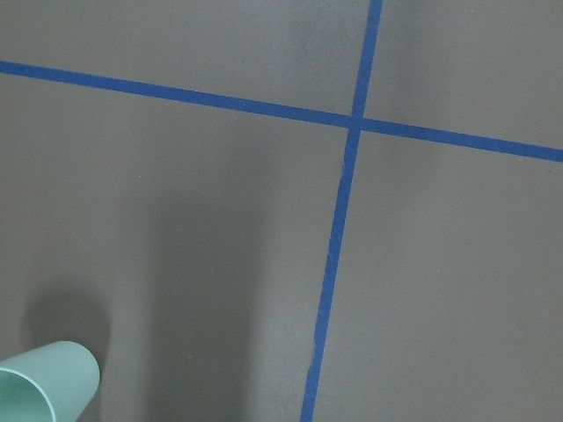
What's the distance from my viewpoint to the surface at (103, 353)? -> Roughly 34.2 cm from the viewpoint.
How far does the surface at (551, 201) sit from the surface at (259, 364)? -> It comes to 27.3 cm.
How far away does the surface at (387, 243) sit from the point where this was shot? -> Maybe 33.3 cm.
What's the camera depth reading for the surface at (17, 251)? -> 34.4 cm from the camera.
